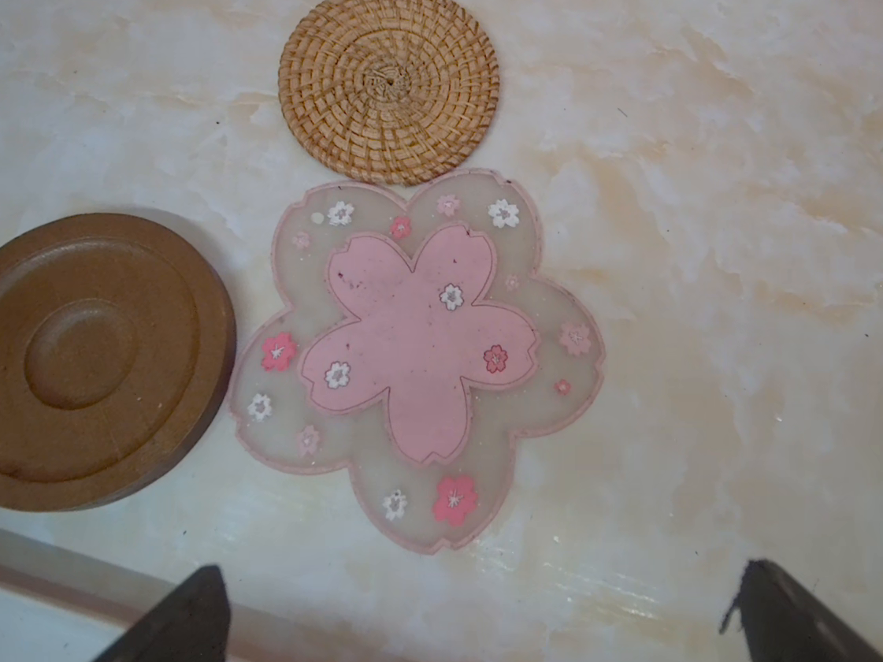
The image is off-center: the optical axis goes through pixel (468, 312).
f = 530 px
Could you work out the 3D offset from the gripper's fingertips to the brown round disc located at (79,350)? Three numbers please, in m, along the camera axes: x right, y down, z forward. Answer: -0.159, -0.031, 0.115
